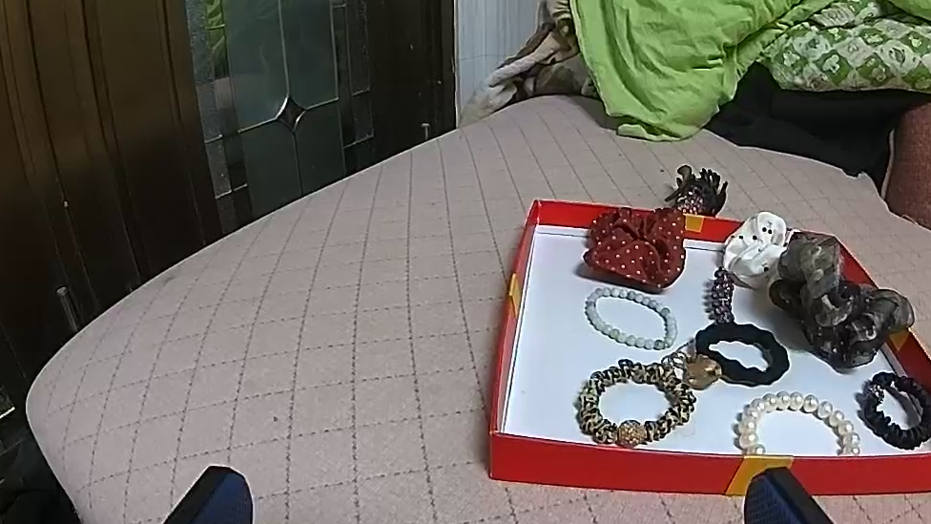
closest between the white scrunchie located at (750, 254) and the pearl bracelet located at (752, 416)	The pearl bracelet
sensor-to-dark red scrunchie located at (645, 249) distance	15.3 inches
